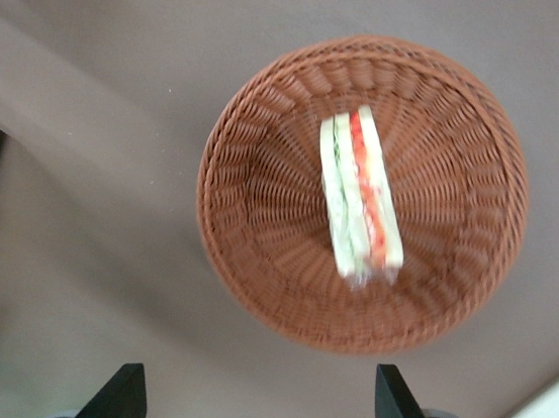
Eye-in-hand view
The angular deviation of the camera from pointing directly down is 18°.
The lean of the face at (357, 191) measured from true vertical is 46°.
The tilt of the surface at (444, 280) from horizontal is 57°.
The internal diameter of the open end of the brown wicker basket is 11 inches.
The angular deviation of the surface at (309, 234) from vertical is 84°.
